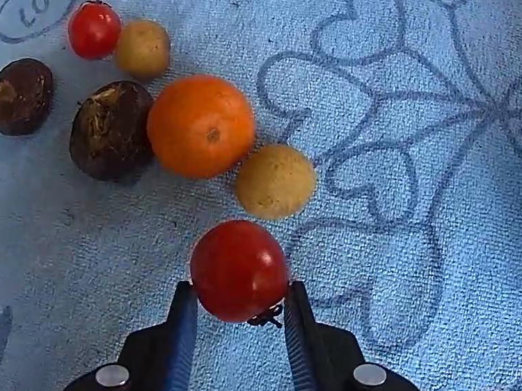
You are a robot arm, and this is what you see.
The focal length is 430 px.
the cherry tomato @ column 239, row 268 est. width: 2.6cm.
